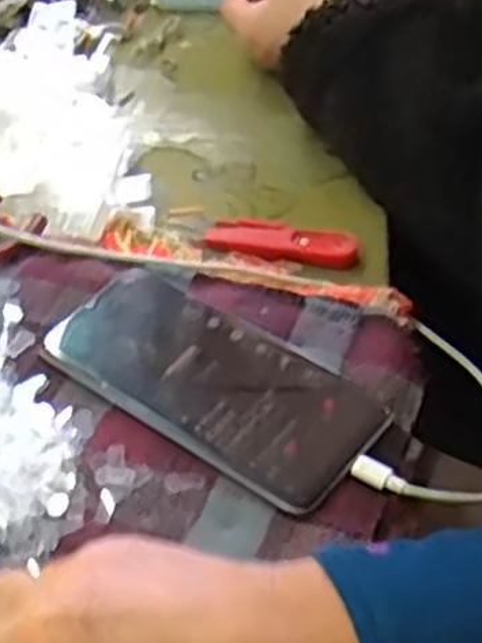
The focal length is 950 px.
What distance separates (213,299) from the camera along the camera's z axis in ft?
1.642

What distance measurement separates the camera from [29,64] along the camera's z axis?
0.632 meters

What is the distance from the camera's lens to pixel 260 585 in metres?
0.304

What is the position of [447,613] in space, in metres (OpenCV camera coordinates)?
(0.065, 0.092, 0.300)

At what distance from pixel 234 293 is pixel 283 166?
0.136 metres

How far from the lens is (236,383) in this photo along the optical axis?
0.443 meters

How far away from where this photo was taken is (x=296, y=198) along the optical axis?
1.903 feet

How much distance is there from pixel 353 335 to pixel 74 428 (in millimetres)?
144

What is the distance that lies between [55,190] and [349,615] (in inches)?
13.27

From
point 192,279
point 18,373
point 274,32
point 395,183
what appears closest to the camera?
point 18,373

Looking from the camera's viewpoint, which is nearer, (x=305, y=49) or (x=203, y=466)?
(x=203, y=466)

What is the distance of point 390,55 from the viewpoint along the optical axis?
1.831 feet

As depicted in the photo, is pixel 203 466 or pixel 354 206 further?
pixel 354 206

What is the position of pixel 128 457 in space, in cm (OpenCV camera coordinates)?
(-5.0, 6.0, 41.8)

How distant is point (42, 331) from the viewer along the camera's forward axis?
1.584 feet

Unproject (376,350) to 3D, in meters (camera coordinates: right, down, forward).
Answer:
(0.064, 0.015, 0.463)

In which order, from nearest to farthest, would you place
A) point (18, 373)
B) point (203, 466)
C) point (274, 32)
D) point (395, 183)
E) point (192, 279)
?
point (203, 466)
point (18, 373)
point (192, 279)
point (395, 183)
point (274, 32)

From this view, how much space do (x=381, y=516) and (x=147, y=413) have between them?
0.114 meters

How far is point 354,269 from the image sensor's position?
539mm

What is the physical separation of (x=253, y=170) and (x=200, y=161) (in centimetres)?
3.7

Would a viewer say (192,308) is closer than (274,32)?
Yes

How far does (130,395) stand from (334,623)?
0.177 meters

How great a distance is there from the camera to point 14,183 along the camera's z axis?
0.552 meters
